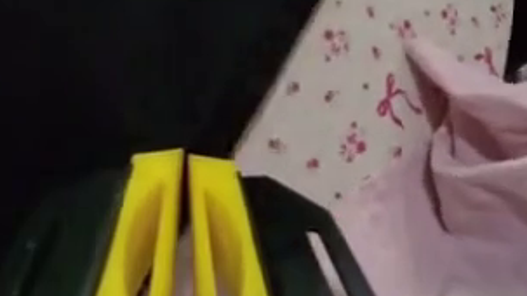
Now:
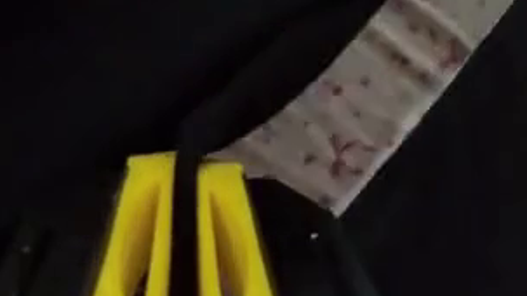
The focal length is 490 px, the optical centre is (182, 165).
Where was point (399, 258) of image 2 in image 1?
out of view
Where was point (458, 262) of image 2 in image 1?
out of view
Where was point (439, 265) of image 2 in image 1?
out of view
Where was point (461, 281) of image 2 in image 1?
out of view
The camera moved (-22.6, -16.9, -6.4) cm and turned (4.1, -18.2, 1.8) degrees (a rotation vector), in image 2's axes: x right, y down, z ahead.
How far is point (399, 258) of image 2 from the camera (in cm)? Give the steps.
Match in image 1: out of view, so can't triangulate
Estimated depth ≈ 28.1 cm
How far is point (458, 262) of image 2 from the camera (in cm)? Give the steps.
Match in image 1: out of view, so can't triangulate
Estimated depth ≈ 28.1 cm
